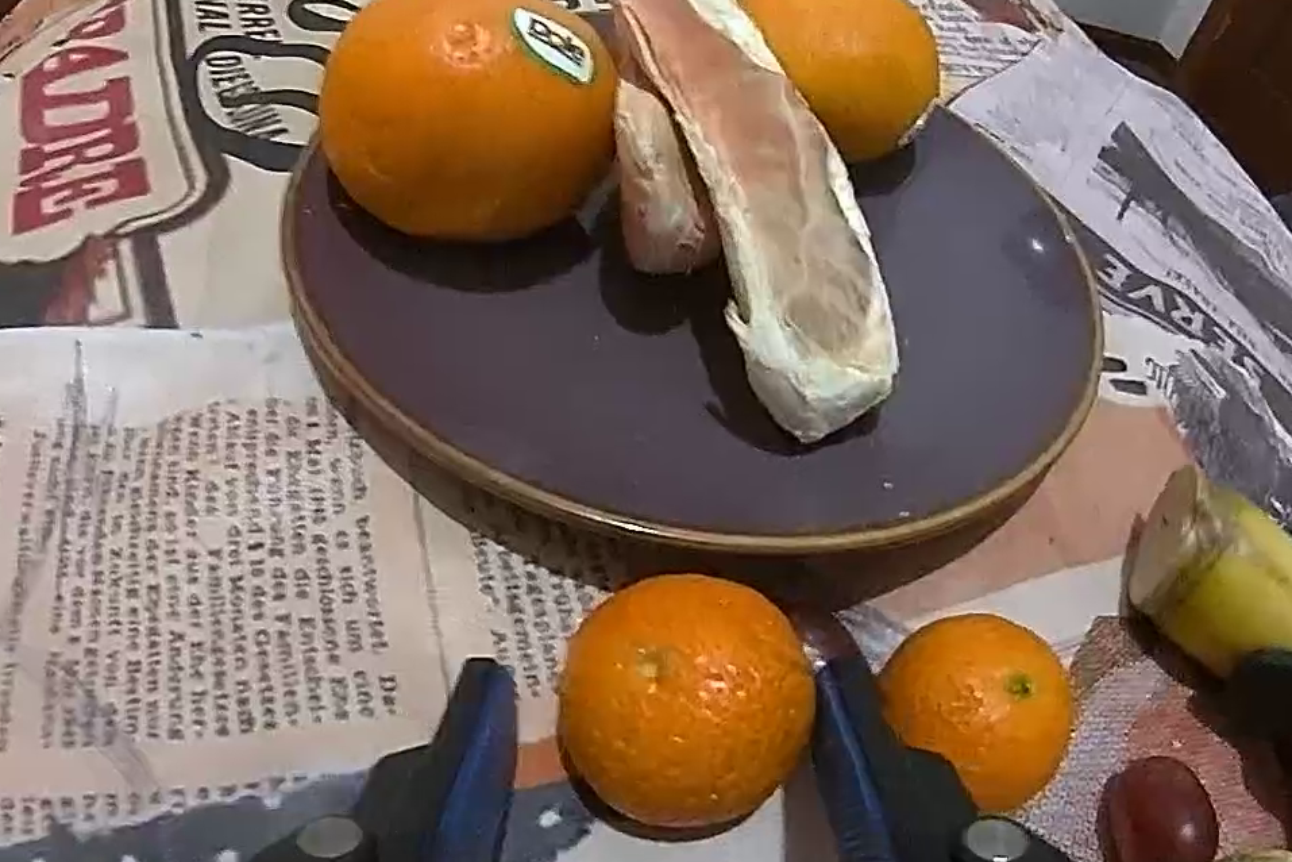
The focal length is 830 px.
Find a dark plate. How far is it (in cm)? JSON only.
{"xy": [586, 389], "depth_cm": 16.1}
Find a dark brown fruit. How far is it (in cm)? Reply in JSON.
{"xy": [1156, 816], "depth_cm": 11.4}
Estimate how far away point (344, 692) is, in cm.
11.9
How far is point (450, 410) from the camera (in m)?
0.14
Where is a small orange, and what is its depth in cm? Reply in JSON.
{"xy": [683, 682], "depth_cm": 10.5}
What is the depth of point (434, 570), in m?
0.14
